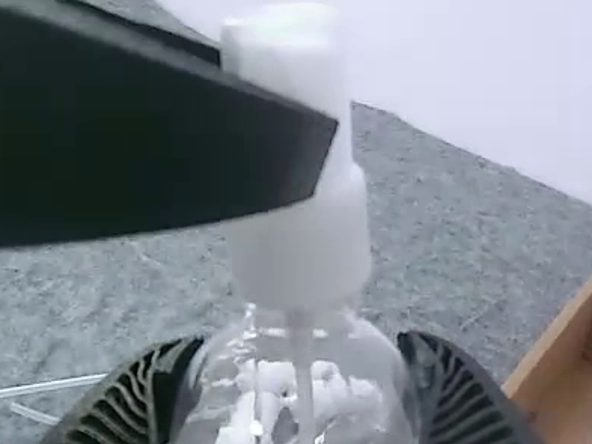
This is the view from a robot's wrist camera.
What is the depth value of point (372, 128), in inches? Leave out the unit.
20.8
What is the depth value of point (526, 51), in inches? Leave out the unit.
18.2
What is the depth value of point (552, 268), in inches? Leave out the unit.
15.9
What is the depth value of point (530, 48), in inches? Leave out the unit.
18.1
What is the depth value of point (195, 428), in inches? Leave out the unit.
4.4
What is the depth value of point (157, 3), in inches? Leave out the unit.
26.9
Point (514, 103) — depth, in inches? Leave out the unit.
19.0
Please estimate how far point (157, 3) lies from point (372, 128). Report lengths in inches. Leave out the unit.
11.5
